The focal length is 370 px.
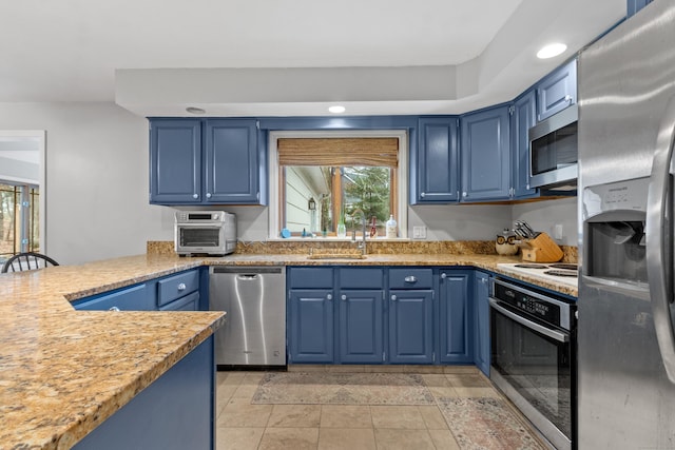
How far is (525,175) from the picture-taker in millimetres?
2621

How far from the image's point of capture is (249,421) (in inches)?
86.2

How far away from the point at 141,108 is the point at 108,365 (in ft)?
9.21

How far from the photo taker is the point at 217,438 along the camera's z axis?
199 cm

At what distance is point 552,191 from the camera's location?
243 cm

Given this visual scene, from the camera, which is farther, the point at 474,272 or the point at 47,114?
the point at 47,114

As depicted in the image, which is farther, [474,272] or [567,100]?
[474,272]

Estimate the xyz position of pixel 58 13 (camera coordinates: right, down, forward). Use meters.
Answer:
(-1.66, -1.26, 2.20)

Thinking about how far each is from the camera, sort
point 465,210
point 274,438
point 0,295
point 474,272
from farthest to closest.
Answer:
point 465,210 → point 474,272 → point 274,438 → point 0,295

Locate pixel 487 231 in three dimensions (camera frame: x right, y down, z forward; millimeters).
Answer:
(1405, 59, 3453)

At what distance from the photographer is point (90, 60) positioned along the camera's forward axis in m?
2.75

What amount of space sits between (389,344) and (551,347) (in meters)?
1.30

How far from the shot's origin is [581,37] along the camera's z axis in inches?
76.2

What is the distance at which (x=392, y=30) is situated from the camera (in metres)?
2.37

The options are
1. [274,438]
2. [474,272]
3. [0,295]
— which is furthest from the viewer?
[474,272]

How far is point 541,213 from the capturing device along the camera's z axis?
2.99 m

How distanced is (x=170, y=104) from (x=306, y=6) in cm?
141

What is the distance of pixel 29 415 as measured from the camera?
510 millimetres

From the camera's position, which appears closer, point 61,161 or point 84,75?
point 84,75

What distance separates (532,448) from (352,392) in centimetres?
111

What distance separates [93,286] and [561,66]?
9.24ft

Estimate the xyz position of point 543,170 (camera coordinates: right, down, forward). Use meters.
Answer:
(1.29, -0.34, 2.31)

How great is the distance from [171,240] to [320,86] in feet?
6.70
